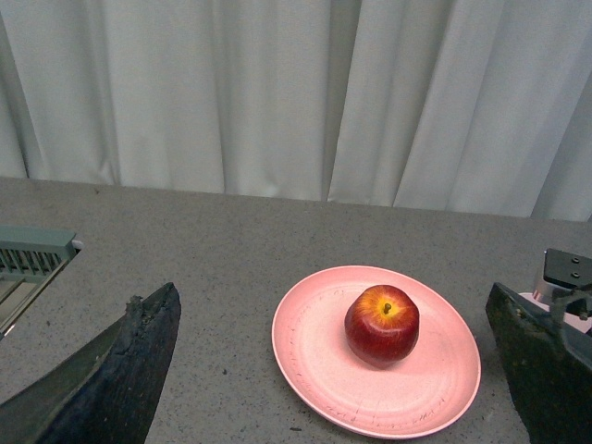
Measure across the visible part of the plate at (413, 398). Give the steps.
True size ≈ 22.3 cm
Edges: (279, 303), (472, 400)
Size in pixels = √((472 - 279)² + (400 - 303)²) = 216 px
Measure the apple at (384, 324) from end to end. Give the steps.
True size ≈ 8.1 cm
Edges: (355, 354), (410, 299)
Size in pixels = √((410 - 355)² + (354 - 299)²) = 78 px
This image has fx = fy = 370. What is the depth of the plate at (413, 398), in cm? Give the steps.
Distance from the camera = focal length · true size / size in pixels = 370 · 22.3 / 216 = 38.2 cm
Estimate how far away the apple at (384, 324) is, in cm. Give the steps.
Distance from the camera = focal length · true size / size in pixels = 370 · 8.1 / 78 = 38.4 cm
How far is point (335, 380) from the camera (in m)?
0.387
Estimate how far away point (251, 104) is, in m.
0.628
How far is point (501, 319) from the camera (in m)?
0.093
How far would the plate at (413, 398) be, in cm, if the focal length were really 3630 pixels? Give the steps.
Distance from the camera = focal length · true size / size in pixels = 3630 · 22.3 / 216 = 374.8 cm
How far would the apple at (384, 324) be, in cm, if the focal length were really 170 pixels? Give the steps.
Distance from the camera = focal length · true size / size in pixels = 170 · 8.1 / 78 = 17.7 cm
